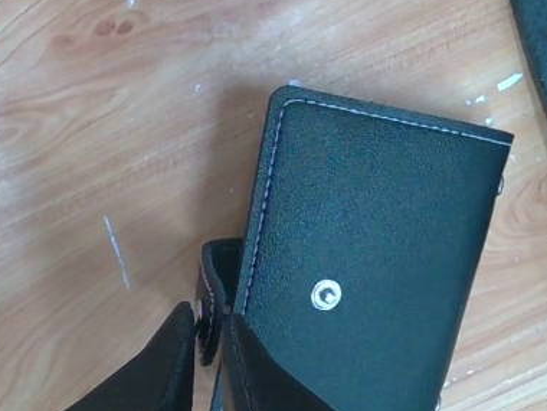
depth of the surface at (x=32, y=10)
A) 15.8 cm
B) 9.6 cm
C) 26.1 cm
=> A
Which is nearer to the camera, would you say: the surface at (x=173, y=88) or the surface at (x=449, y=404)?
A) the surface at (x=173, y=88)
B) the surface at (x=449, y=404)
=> A
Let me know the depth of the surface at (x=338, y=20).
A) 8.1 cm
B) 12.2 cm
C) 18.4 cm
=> C
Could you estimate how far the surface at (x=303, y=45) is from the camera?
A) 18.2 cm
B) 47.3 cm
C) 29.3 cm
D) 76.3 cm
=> A
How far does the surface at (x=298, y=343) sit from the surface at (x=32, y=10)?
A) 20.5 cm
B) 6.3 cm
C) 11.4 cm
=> C
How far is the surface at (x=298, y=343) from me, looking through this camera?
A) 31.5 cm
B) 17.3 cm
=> B
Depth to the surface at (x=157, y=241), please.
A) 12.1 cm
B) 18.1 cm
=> B
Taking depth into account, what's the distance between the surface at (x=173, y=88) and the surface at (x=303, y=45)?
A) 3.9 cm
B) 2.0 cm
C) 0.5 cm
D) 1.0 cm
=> A
